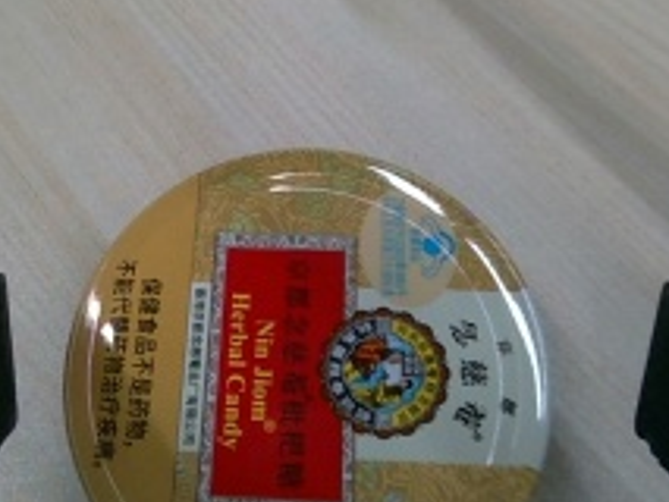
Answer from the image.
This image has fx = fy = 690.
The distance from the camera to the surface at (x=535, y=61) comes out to 145 millimetres.
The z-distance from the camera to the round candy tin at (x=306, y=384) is 97 millimetres.
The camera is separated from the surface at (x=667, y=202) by 136 millimetres.
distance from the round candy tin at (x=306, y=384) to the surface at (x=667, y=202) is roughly 82 millimetres
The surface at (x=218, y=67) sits 141 millimetres from the camera.
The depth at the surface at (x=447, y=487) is 94 millimetres.
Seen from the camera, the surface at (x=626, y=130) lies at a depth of 140 millimetres.
